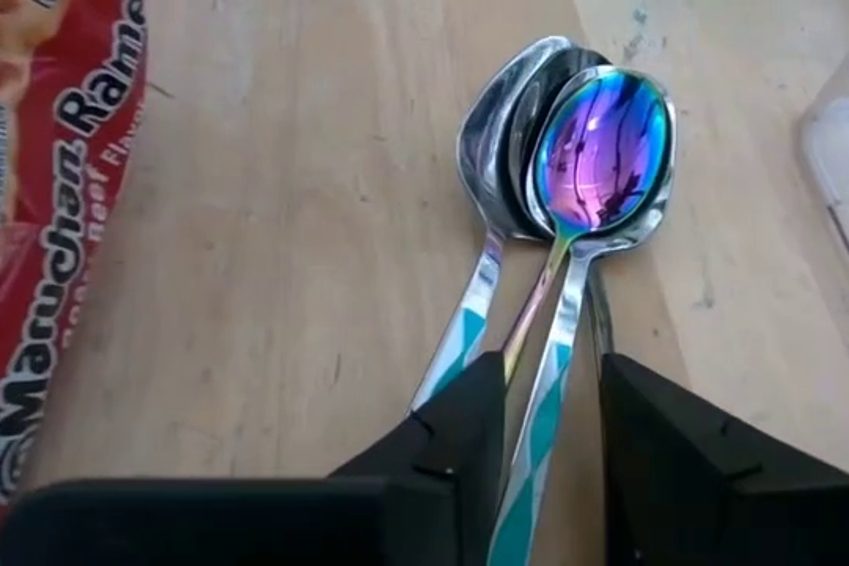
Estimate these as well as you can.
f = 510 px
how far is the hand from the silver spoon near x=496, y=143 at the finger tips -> Measured at the fingertips, my distance to the silver spoon near x=496, y=143 is 4.9 cm.
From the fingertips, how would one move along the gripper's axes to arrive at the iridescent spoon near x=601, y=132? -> Using the gripper's own axes, the move from the fingertips to the iridescent spoon near x=601, y=132 is 1.0 cm to the right, 4.8 cm up and 1.4 cm forward.
